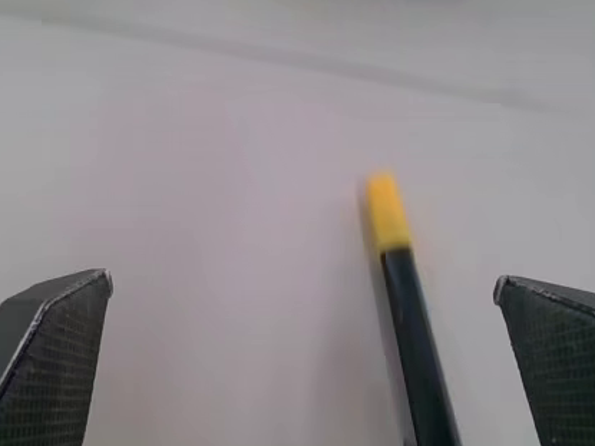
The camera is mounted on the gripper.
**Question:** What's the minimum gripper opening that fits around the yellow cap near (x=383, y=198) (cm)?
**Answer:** 1.2cm

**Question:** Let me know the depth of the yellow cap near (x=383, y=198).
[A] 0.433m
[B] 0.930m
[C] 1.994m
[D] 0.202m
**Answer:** D

